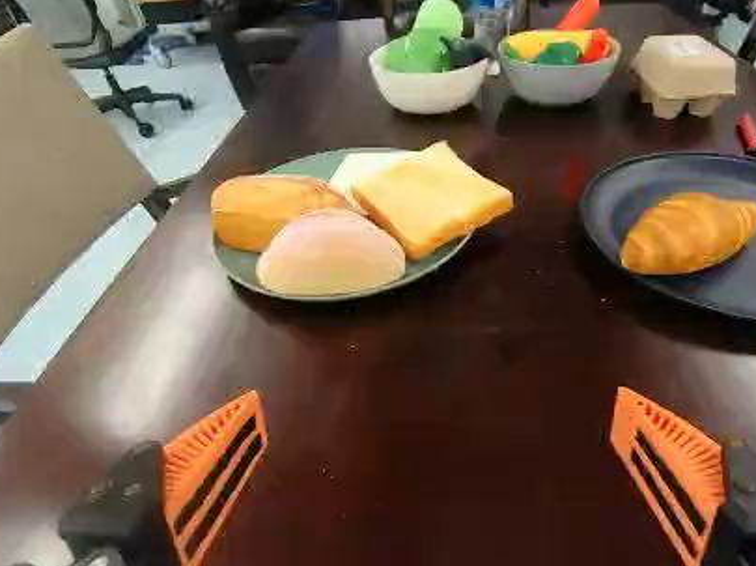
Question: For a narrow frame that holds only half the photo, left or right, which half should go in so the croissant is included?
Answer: right

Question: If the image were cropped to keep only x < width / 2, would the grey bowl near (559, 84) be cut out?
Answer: yes

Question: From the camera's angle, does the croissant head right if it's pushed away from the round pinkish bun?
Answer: yes

